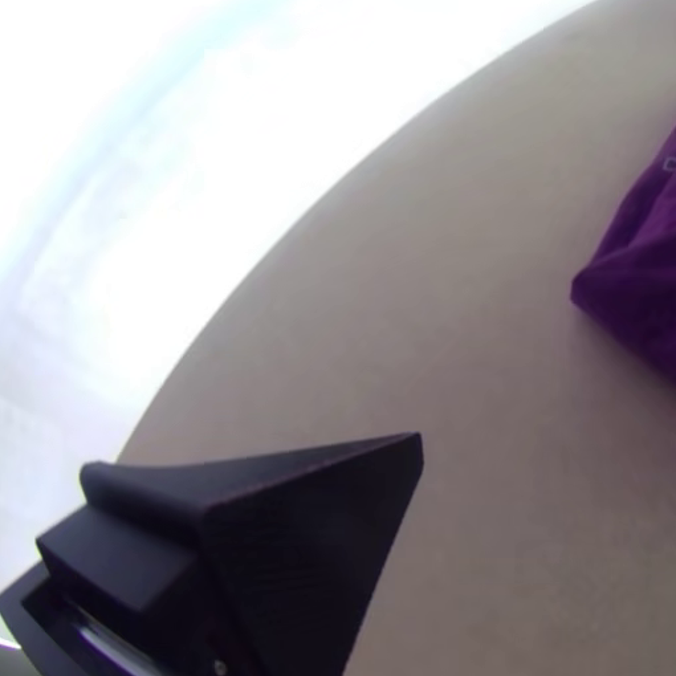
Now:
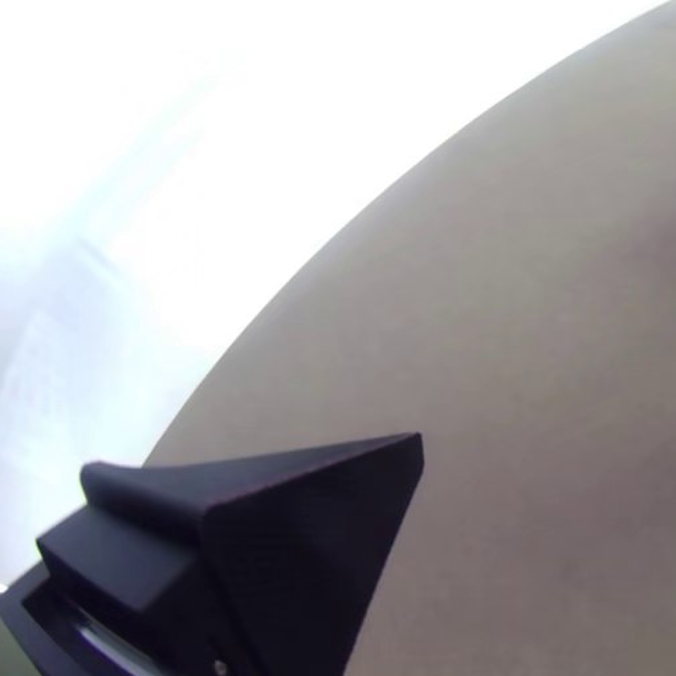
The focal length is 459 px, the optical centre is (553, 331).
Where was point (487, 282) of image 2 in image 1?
[321, 403]
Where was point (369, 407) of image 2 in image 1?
hidden
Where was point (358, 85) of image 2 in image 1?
[243, 146]
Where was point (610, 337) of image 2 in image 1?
[438, 481]
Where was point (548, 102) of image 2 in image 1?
[415, 157]
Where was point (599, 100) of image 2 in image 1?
[472, 148]
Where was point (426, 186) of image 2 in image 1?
[282, 275]
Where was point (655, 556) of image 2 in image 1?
out of view
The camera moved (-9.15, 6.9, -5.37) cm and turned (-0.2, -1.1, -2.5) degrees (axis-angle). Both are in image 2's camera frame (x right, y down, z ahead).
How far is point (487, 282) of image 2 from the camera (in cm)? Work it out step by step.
Match in image 1: (321, 403)
Lens distortion: too large to triangulate
Depth ≈ 30.5 cm
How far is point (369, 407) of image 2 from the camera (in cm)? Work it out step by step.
Match in image 1: hidden, so can't triangulate
Depth ≈ 27.7 cm
